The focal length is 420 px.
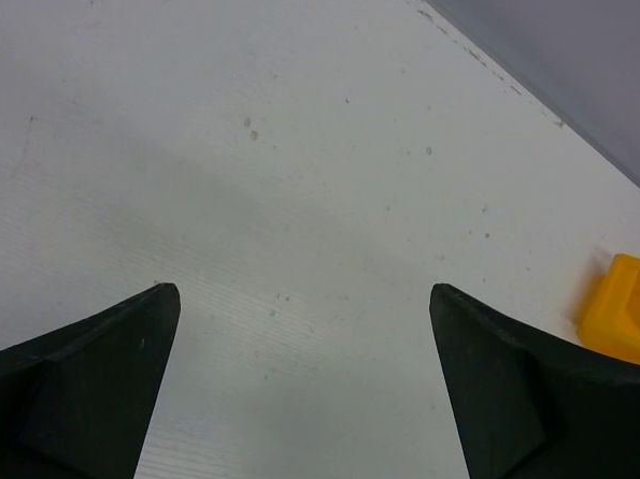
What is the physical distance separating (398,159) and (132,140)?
0.750 feet

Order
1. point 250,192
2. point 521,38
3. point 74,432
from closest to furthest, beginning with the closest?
point 74,432 < point 250,192 < point 521,38

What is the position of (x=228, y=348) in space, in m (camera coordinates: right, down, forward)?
(-0.064, 0.076, 0.290)

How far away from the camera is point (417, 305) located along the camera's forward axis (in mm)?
376

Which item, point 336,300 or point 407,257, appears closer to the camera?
point 336,300

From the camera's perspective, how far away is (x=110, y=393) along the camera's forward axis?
0.102 m

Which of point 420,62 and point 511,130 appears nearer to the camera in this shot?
point 420,62

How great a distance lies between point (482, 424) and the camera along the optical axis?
0.103m

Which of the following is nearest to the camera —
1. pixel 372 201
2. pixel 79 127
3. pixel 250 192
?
pixel 79 127

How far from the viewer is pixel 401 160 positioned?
1.295ft

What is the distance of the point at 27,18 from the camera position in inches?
10.46

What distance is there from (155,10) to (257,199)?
0.512 feet

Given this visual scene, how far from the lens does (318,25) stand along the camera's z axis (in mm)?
375

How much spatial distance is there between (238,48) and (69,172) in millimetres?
160

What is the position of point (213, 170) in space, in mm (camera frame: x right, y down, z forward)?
(-78, -51, 307)

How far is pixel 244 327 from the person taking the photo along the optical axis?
298 mm

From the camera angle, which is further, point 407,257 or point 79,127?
point 407,257

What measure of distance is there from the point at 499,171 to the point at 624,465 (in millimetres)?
445

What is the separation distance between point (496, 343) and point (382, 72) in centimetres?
35.9

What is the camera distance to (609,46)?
1.530 ft

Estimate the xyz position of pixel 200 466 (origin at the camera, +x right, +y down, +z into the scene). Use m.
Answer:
(-0.078, 0.148, 0.269)

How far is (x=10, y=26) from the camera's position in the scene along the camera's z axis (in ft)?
0.855
